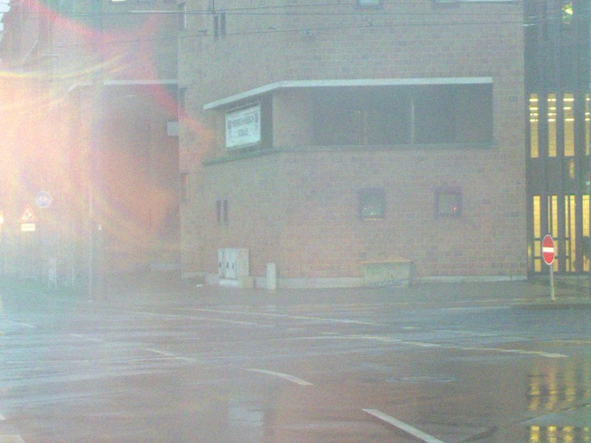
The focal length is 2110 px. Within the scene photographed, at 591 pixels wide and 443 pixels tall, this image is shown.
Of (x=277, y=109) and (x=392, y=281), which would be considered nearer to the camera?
(x=392, y=281)

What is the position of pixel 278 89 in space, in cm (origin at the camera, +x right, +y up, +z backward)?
(-57, 432, -6932)

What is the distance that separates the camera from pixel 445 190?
66.6m

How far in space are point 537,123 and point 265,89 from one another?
1013 cm

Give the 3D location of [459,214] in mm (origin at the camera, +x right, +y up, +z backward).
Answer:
(5194, 205, -66569)

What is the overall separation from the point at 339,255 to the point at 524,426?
7934 millimetres

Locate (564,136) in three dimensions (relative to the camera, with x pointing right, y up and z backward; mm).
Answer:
(8513, 2656, -66732)

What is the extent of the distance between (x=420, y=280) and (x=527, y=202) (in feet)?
14.5

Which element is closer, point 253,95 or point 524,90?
point 524,90

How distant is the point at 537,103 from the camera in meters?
66.3

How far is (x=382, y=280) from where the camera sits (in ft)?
219

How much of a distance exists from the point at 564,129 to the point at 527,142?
1.28 m

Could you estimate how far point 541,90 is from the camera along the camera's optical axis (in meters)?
66.4

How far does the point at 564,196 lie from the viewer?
66.6 metres

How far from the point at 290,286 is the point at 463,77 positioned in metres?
8.56

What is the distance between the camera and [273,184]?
7073 centimetres

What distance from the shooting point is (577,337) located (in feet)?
102

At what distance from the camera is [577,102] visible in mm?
66381

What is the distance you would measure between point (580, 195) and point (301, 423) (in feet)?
38.1

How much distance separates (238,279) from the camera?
7381 cm
